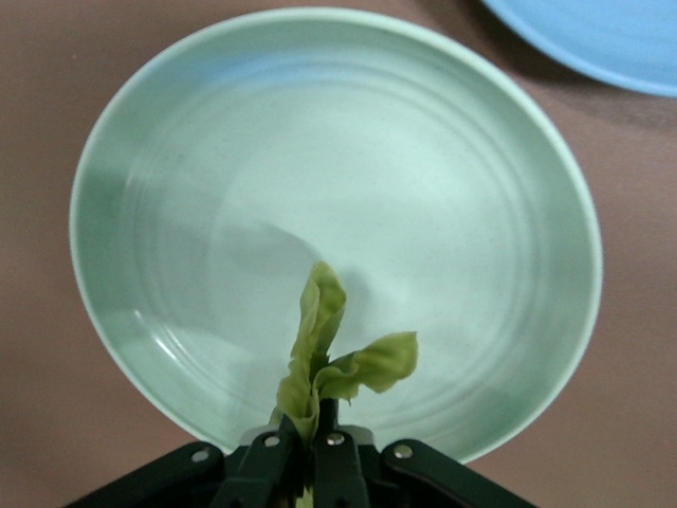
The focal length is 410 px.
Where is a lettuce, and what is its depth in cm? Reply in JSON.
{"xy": [370, 366], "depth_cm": 13.9}
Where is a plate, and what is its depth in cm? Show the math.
Pixel: (423, 191)
Endpoints: (69, 219), (601, 245)
Size in the image = sqrt((601 - 69)**2 + (245 - 219)**2) = 533 px
Physical size ~ 18.9 cm
Depth = focal length * physical size / size in the image = 410 * 18.9 / 533 = 14.5 cm
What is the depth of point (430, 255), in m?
0.160
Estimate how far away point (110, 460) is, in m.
0.260
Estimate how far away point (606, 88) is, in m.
0.133
